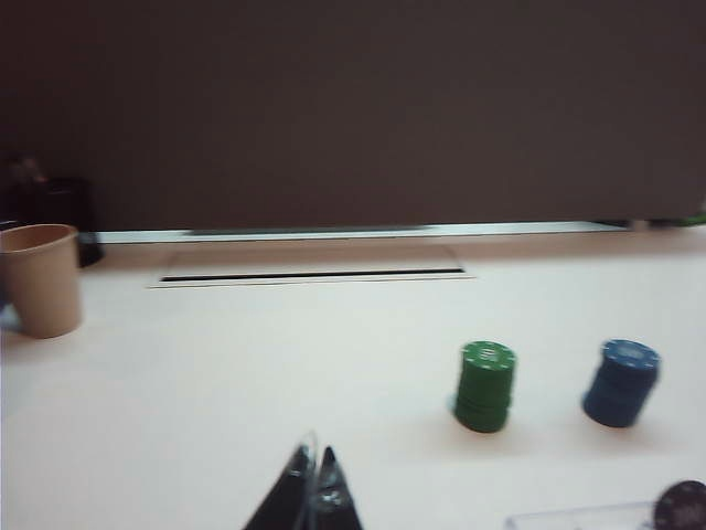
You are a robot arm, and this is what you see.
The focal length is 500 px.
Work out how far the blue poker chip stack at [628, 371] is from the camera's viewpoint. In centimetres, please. 34.5 cm
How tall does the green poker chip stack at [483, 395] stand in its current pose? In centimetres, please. 5.5 cm
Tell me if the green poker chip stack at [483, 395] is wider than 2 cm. yep
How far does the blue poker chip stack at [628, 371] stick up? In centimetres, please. 5.5 cm
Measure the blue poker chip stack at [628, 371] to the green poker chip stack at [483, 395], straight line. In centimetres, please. 9.9 cm
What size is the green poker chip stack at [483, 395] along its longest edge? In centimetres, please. 6.4 cm
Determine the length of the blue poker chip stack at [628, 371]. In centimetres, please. 6.4 cm
